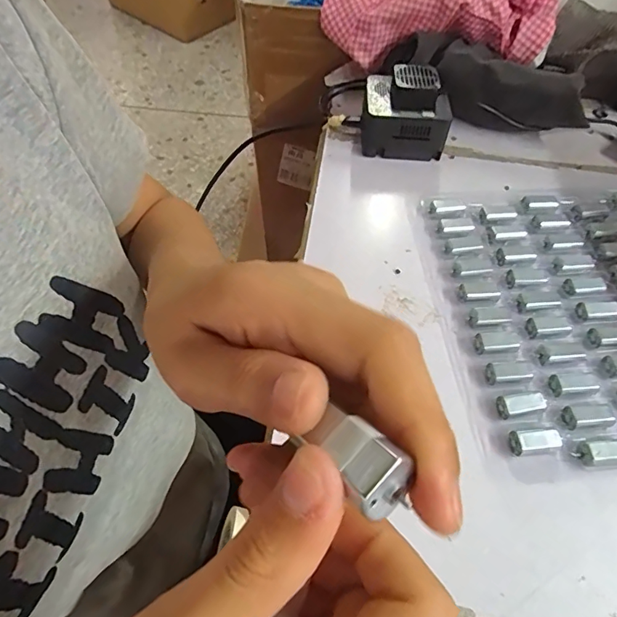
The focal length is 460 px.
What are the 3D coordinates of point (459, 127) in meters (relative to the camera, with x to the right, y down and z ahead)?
(0.158, -0.188, 0.495)

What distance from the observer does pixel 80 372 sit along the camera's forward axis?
0.224 meters

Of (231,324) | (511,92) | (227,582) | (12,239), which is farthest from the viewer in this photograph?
(511,92)

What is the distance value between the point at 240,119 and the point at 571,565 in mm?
1742

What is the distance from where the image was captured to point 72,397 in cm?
22.1

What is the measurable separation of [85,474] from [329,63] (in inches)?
18.92

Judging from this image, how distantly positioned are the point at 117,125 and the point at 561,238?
13.70 inches

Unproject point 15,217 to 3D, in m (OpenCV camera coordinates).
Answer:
(-0.125, -0.039, 0.200)

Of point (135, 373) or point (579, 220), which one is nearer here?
point (135, 373)

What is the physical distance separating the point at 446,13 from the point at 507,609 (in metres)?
0.499

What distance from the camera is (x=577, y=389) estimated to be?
1.001ft

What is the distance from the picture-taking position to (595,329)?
0.334 metres

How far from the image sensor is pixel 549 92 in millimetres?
443

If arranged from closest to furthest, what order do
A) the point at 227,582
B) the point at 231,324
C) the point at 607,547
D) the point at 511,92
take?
the point at 227,582
the point at 231,324
the point at 607,547
the point at 511,92

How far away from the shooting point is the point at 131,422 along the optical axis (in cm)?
26.4

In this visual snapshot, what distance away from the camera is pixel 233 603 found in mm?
91

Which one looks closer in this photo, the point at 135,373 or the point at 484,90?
the point at 135,373

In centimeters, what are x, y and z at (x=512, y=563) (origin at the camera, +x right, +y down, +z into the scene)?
(11.4, 14.2, 25.2)

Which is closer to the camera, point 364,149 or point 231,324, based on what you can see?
point 231,324

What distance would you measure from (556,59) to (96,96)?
47.6 cm

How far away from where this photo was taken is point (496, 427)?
0.295 meters

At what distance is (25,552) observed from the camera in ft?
0.633

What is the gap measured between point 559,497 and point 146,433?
0.252 metres
